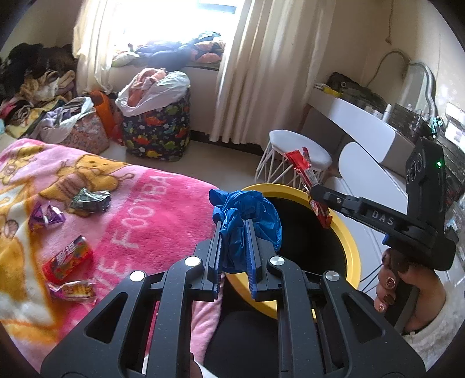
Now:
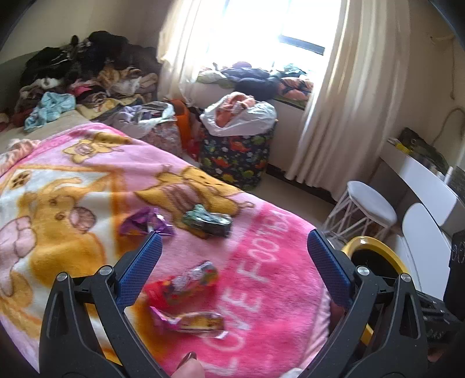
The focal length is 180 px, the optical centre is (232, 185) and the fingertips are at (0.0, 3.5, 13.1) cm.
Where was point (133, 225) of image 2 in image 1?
[35, 220]
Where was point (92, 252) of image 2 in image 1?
[16, 251]
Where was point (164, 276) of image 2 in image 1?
[54, 255]
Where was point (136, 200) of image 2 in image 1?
[40, 199]
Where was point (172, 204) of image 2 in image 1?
[63, 194]
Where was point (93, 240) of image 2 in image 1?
[16, 241]
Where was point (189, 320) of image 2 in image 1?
[71, 289]
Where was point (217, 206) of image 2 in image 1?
[99, 185]
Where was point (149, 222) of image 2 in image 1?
[45, 214]
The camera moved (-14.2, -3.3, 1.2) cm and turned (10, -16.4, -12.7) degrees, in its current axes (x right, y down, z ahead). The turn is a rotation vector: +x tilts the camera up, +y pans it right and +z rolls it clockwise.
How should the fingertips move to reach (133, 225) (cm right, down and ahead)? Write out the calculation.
Same point in image 1: (35, 220)
Lens distortion: too large to triangulate
Estimated depth ≈ 21.6 cm
Right of the camera ≈ -13.6 cm
Down from the camera ≈ 5.5 cm
From the fingertips = (right, down, depth) − fingertips = (-13.6, 5.5, 21.6) − (0.0, 3.5, 13.1) = (-13.6, 2.0, 8.5) cm
If I closed now, would that point be between the fingertips? no
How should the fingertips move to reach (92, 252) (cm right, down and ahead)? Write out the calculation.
Same point in image 1: (16, 251)
Lens distortion: too large to triangulate
Estimated depth ≈ 16.8 cm
Right of the camera ≈ -18.3 cm
Down from the camera ≈ 8.9 cm
From the fingertips = (right, down, depth) − fingertips = (-18.3, 8.9, 16.8) − (0.0, 3.5, 13.1) = (-18.3, 5.4, 3.7) cm
If I closed now, would that point be between the fingertips? no
